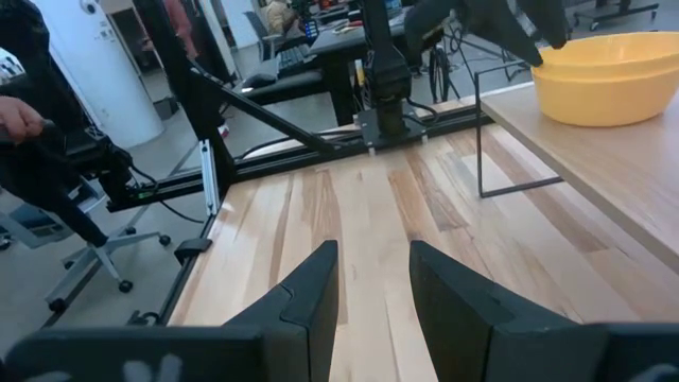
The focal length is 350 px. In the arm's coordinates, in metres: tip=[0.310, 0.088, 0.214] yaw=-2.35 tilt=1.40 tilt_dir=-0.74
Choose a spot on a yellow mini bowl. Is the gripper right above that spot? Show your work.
Yellow mini bowl: at (607, 79)
Where the gripper would land: below the image
Gap right in the image ≈ 0.199 m
Gap up in the image ≈ 0.197 m
Image right, in the arm's axes = (cos(yaw), sin(yaw)) = (cos(-2.35), sin(-2.35)) = (-0.703, -0.711)
Image up, in the arm's axes = (-sin(yaw), cos(yaw)) = (0.711, -0.703)
Move = gap right × image right + gap up × image up = 0.199 × (-0.703, -0.711) + 0.197 × (0.711, -0.703) = (0.000, -0.280) m
Target = tip + move = (0.310, 0.088) + (0.000, -0.280) = (0.310, -0.192) m
Length of the move = √(0.000² + (-0.280)²) = 0.280 m
Lined up (within 0.02 m)? 0.280 ≥ 0.02, so no
